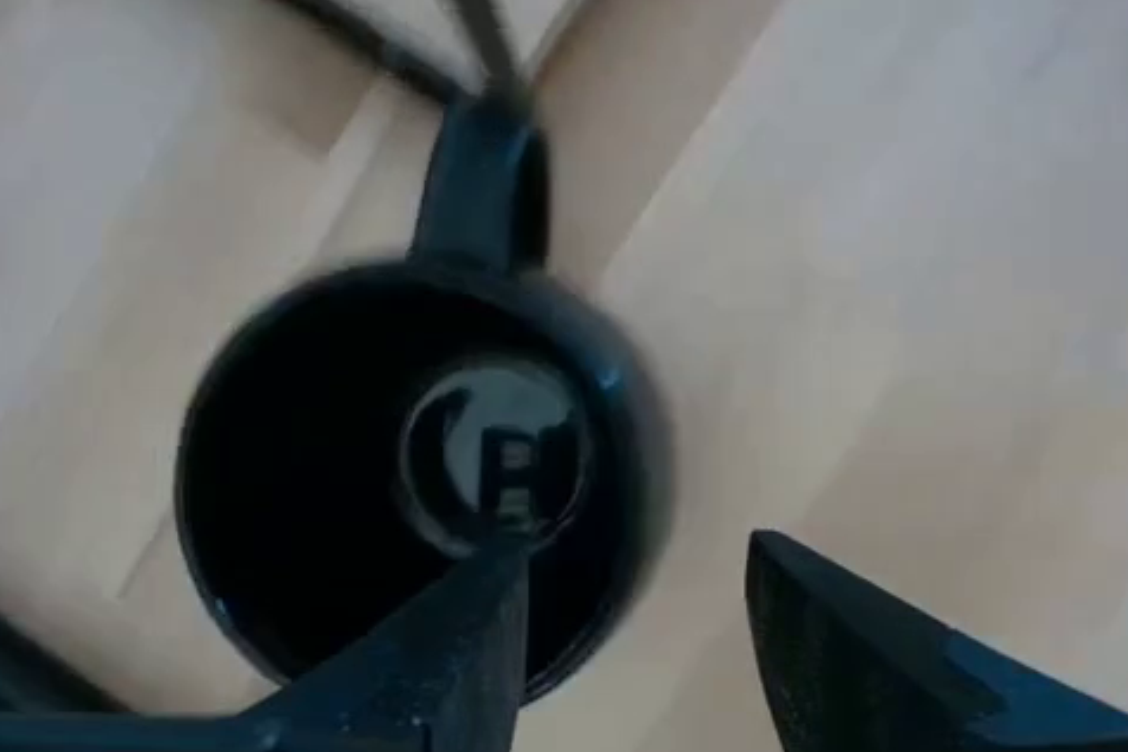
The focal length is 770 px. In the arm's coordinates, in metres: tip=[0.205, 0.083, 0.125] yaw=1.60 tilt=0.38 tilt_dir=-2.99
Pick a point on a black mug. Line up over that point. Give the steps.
Black mug: pixel (401, 475)
Spot straight below the gripper: (627, 530)
Gap right in the picture ≈ -0.063 m
Gap up in the picture ≈ 0.008 m
Picture right, in the arm's axes = (cos(yaw), sin(yaw)) = (cos(1.60), sin(1.60)) = (-0.029, 1.000)
Picture up, in the arm's axes = (-sin(yaw), cos(yaw)) = (-1.000, -0.029)
Move = gap right * picture right + gap up * picture up = -0.063 * (-0.029, 1.000) + 0.008 * (-1.000, -0.029) = (-0.006, -0.063) m
Goal = tip + move = (0.205, 0.083) + (-0.006, -0.063) = (0.199, 0.020) m
Length of the move = sqrt((-0.006)^2 + (-0.063)^2) = 0.063 m
Lined up to begin with (within 0.02 m)? 0.063 >= 0.02, so no
